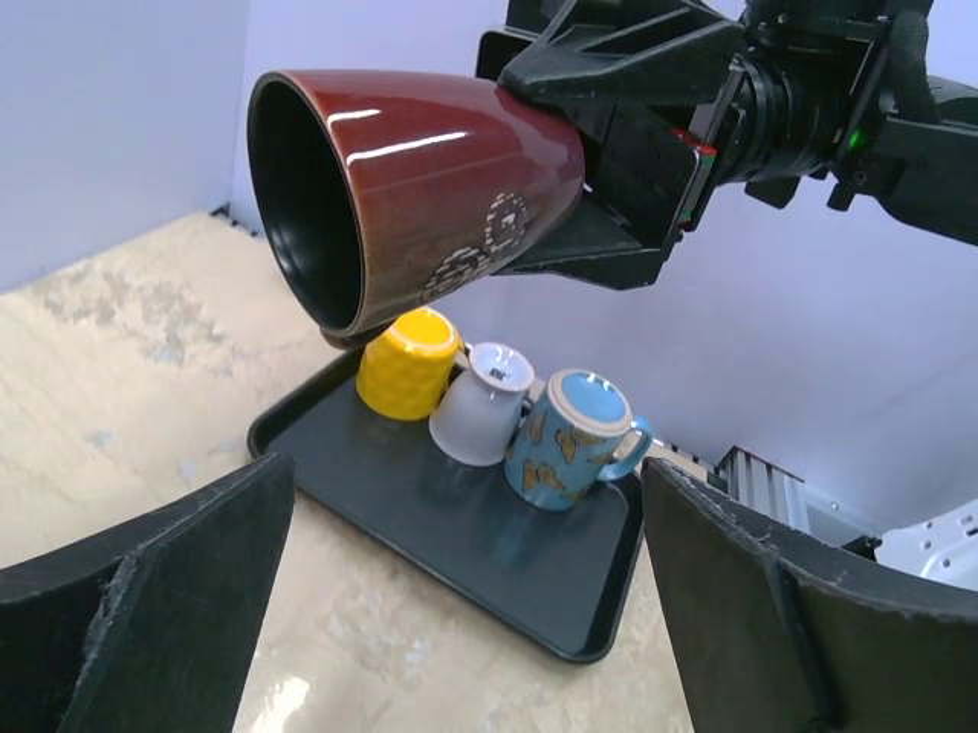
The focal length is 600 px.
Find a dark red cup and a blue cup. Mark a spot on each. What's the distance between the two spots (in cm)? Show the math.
Dark red cup: pixel (405, 184), depth ≈ 13.5 cm
Blue cup: pixel (561, 451), depth ≈ 52.8 cm
Difference across the image ≈ 13.7 cm
Depth difference = 52.8 − 13.5 = 39.3 cm
Straight-line distance = √(difference across the image² + depth difference²) = √(13.7² + 39.3²) = 41.6 cm
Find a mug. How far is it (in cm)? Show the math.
Position in the image: (474, 423)
Edges: (457, 459), (505, 345)
Apparent size = √((505 − 457)² + (459 − 345)²) = 124 px
Actual size ≈ 12.0 cm
Depth = focal length × actual size ÷ apparent size = 600 × 12.0 ÷ 124 = 58.1 cm
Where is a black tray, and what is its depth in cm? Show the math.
Position in the image: (552, 571)
Edges: (304, 384), (629, 586)
Apparent size = √((629 − 304)² + (586 − 384)²) = 383 px
Actual size ≈ 34.3 cm
Depth = focal length × actual size ÷ apparent size = 600 × 34.3 ÷ 383 = 53.7 cm
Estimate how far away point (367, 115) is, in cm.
13.1
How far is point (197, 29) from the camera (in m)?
0.605
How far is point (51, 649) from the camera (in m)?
0.066
